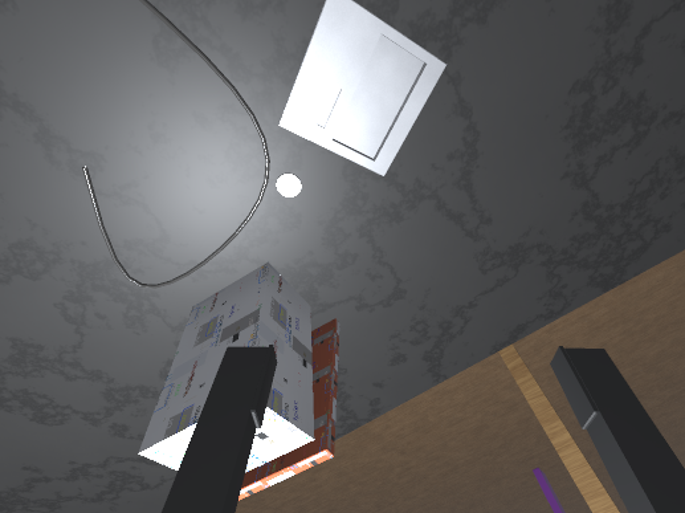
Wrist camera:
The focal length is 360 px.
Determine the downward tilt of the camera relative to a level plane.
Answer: Around 57 degrees.
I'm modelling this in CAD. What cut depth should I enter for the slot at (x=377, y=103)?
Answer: Around 7 mm.
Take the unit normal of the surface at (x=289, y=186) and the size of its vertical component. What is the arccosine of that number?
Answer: Around 0 degrees.
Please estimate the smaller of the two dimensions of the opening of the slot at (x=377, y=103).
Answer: Around 38 mm.
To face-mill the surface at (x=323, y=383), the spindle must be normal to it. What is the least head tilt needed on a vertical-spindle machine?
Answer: Around 78 degrees.
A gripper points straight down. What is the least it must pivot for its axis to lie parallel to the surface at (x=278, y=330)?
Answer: Around 0 degrees.
